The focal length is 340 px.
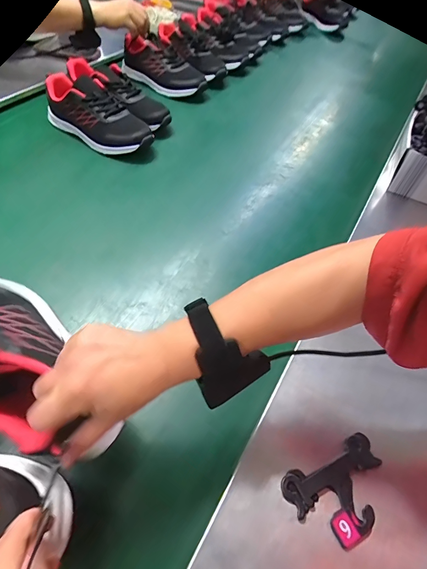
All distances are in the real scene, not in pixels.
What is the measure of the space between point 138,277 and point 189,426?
23.1cm

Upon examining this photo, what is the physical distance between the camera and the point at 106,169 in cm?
68.1

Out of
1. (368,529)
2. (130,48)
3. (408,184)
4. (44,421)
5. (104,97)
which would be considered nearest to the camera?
(44,421)

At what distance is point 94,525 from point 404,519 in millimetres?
309

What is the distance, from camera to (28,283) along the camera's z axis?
50.0cm

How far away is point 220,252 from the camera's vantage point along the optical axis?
0.56 metres

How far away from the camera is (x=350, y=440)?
36.9 centimetres

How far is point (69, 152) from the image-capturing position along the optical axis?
71.8 cm

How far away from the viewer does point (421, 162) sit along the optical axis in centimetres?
58.4

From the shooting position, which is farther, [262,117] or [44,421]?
[262,117]

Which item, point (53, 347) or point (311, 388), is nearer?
point (53, 347)

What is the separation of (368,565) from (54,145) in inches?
33.09

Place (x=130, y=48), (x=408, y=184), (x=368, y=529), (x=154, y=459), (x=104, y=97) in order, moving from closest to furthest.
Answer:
(x=368, y=529)
(x=154, y=459)
(x=408, y=184)
(x=104, y=97)
(x=130, y=48)

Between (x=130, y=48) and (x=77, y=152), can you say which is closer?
(x=77, y=152)

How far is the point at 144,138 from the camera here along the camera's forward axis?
69.7cm

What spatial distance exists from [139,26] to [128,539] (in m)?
1.06

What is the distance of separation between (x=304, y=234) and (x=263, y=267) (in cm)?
13.4

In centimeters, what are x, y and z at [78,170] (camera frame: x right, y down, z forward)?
(-26.4, -22.2, 67.4)

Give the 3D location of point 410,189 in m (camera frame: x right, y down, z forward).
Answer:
(0.369, -0.179, 0.644)

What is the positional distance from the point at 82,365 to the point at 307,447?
0.856ft

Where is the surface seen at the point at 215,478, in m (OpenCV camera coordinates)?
(0.002, 0.209, 0.371)

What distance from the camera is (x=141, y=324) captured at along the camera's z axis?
468 millimetres

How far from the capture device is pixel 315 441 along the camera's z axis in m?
0.38
